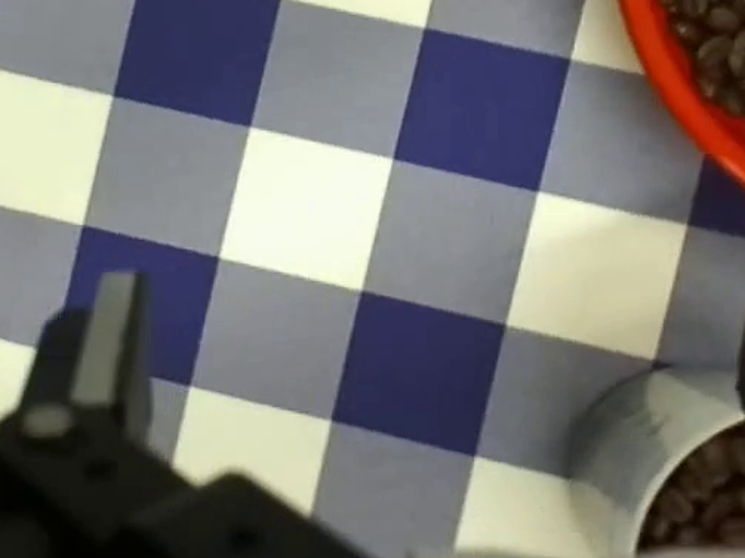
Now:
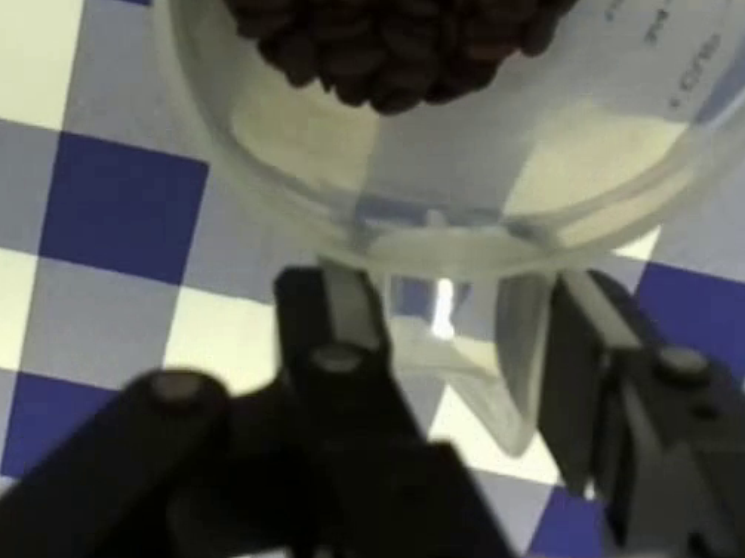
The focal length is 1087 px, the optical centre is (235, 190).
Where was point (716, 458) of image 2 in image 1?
on the gripper
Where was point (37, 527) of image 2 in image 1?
on the gripper
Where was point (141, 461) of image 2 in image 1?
on the gripper
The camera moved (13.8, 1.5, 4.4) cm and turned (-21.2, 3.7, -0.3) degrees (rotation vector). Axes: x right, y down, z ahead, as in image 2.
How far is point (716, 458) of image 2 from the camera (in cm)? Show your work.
Match in image 1: it moves with the camera, so can't triangulate
Depth by eye ≈ 10.5 cm
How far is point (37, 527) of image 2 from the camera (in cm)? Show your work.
Match in image 1: it moves with the camera, so can't triangulate
Depth by eye ≈ 9.8 cm
